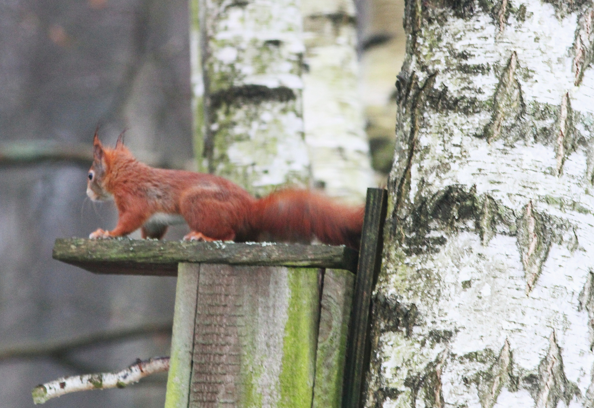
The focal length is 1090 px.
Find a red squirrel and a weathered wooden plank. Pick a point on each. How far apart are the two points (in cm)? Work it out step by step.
Red squirrel: at (213, 204), depth ≈ 133.0 cm
Weathered wooden plank: at (195, 252), depth ≈ 121.3 cm
Difference in the image plane ≈ 5.4 cm
Depth difference = 133.0 - 121.3 = 11.7 cm
Straight-line distance = √(difference in the image plane² + depth difference²) = √(5.4² + 11.7²) = 12.9 cm
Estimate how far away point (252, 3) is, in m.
1.81
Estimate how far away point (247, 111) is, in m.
1.77
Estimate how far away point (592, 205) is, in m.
1.12
